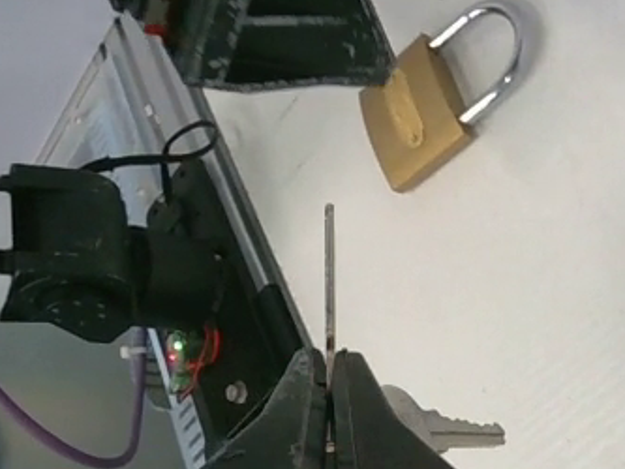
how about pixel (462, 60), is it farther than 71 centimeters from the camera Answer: No
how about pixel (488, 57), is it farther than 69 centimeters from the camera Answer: No
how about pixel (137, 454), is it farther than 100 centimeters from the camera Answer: No
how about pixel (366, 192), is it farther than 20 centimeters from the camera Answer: Yes
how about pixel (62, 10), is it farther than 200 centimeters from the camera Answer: No
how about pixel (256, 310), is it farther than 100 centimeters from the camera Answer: No
